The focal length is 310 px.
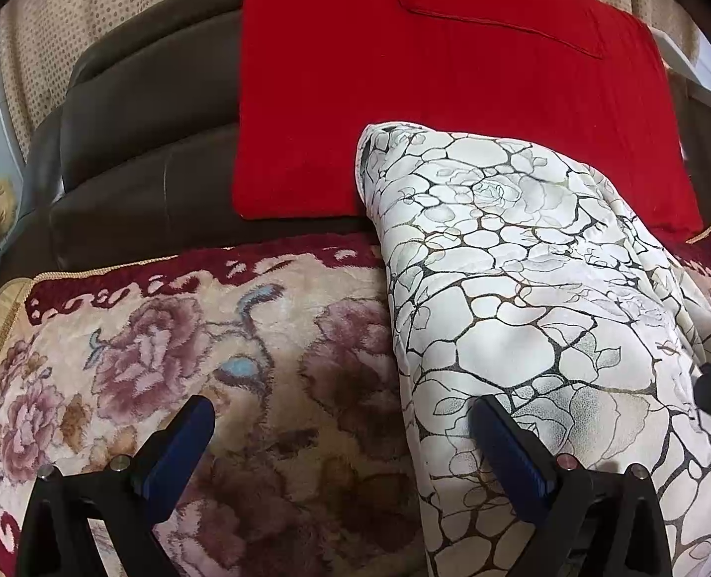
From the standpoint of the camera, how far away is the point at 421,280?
5.77 inches

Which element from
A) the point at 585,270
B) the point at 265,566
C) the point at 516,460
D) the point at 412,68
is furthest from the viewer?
the point at 412,68

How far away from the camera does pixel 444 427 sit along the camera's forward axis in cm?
10.4

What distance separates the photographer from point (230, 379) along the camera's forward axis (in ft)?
0.594

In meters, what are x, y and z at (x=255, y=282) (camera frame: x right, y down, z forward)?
(-0.086, -0.006, 0.254)

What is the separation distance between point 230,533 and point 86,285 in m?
0.416

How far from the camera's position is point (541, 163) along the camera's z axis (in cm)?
17.5

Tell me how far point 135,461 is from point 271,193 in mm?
329

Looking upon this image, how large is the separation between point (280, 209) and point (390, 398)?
0.262m

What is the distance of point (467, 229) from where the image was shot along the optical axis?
0.164 m

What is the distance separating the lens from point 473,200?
0.178m

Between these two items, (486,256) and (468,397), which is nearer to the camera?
(468,397)

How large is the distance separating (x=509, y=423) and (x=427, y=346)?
0.051 metres

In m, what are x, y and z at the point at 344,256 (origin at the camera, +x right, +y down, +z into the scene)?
(-0.010, -0.030, 0.281)

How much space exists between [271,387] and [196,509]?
0.090 meters

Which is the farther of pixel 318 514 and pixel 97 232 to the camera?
pixel 97 232

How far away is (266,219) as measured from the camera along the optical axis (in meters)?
0.370

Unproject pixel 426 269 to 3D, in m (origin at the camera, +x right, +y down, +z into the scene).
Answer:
(0.035, -0.009, 0.149)

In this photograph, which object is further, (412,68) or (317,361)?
(412,68)

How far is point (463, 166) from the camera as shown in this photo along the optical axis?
7.55 inches

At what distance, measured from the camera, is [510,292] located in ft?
0.428

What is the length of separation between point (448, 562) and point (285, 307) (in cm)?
19.9

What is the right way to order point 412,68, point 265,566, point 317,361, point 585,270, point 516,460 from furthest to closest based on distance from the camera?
point 412,68
point 317,361
point 585,270
point 265,566
point 516,460
